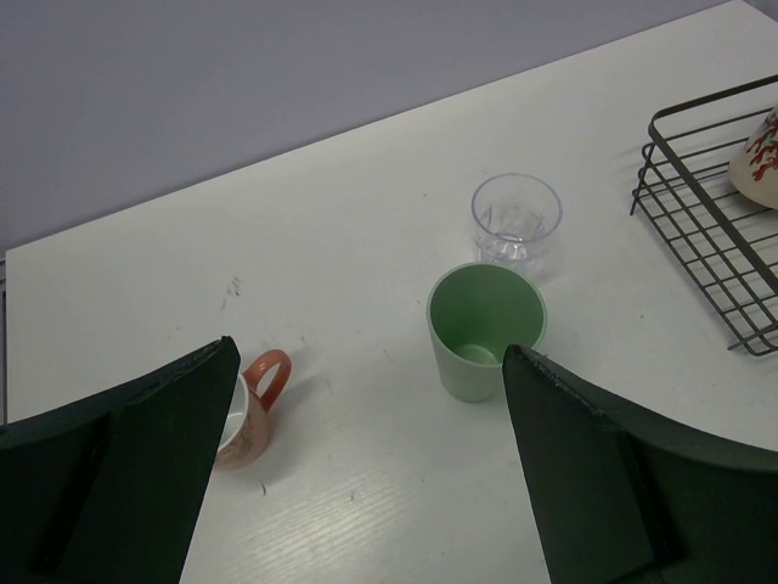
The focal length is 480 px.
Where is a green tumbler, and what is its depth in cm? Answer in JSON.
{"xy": [484, 329], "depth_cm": 44.1}
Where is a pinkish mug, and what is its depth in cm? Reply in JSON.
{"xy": [249, 414], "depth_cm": 35.9}
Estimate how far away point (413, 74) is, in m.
0.61
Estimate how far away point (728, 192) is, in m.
0.54
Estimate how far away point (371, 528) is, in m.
0.40
